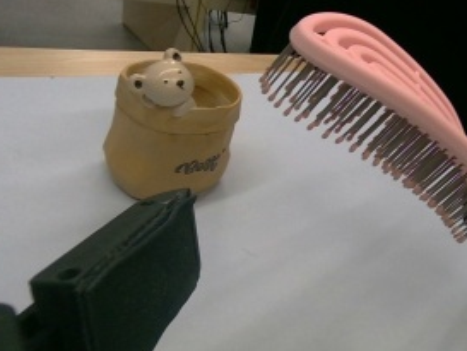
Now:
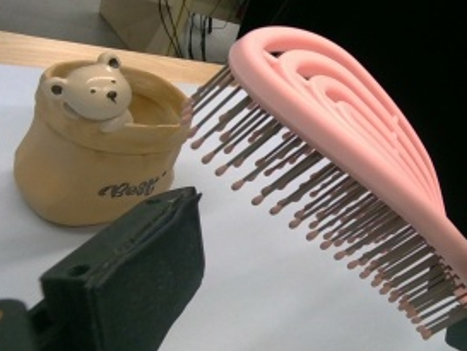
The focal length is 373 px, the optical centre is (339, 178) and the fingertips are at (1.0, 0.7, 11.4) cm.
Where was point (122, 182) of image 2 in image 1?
[192, 160]
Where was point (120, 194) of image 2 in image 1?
[192, 170]
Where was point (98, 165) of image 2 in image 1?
[172, 146]
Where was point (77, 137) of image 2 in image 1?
[155, 124]
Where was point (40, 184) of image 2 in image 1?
[128, 168]
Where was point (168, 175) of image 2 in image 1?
[227, 151]
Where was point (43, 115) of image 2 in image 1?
[125, 109]
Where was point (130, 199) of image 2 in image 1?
[198, 175]
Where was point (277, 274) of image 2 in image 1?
[332, 226]
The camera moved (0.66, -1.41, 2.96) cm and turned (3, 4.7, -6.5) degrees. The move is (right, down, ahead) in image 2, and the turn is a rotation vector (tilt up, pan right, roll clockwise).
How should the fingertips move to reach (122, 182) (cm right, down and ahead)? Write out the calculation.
Same point in image 1: (192, 160)
Lens distortion: small
Without the rotation = (192, 160) rotated by (-3, -4.7, 6.5) degrees = (158, 160)
Disparity in x = 158 - 122 = 36 px
Pixels from centre = 158 - 339 = -181 px
Depth = (focal length * move right - pixels from centre * move ahead) / disparity = (373 * 0.66 - (-181) * 2.96) / 36 = (246.18 - (-535.76)) / 36 = 781.94 / 36 = 21.7 cm
Right of the camera = (x - centre x) * depth / focal length = (122 - 339) * 21.7 / 373 = -12.6 cm
Down from the camera = (y - centre y) * depth / focal length = (182 - 178) * 21.7 / 373 = 0.2 cm
From the fingertips = (right, down, depth) - fingertips = (-12.6, 0.2, 21.7) - (1.0, 0.7, 11.4) = (-13.6, -0.5, 10.3) cm
Would the fingertips close on that exact spot? no
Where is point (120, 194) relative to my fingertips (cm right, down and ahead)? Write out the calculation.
Same point in image 1: (192, 170)
Lens distortion: small
Without the rotation = (192, 170) rotated by (-3, -4.7, 6.5) degrees = (156, 171)
Disparity in x = 156 - 120 = 36 px
Pixels from centre = 156 - 339 = -183 px
Depth = (focal length * move right - pixels from centre * move ahead) / disparity = (373 * 0.66 - (-183) * 2.96) / 36 = (246.18 - (-541.68)) / 36 = 787.86 / 36 = 21.9 cm
Right of the camera = (x - centre x) * depth / focal length = (120 - 339) * 21.9 / 373 = -12.9 cm
Down from the camera = (y - centre y) * depth / focal length = (194 - 178) * 21.9 / 373 = 0.9 cm
From the fingertips = (right, down, depth) - fingertips = (-12.9, 0.9, 21.9) - (1.0, 0.7, 11.4) = (-13.9, 0.2, 10.5) cm
Would the fingertips close on that exact spot? no
